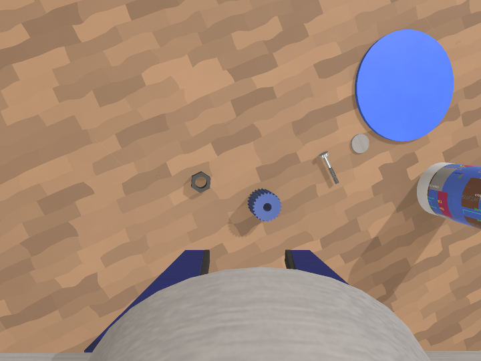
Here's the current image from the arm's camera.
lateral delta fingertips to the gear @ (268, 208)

Right: 2.5 cm.

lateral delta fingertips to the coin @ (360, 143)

Right: 11.5 cm.

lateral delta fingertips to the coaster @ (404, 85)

Right: 15.7 cm.

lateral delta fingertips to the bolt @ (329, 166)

Right: 8.3 cm.

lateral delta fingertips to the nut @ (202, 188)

Left: 3.3 cm.

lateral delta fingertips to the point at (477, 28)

Right: 23.4 cm.

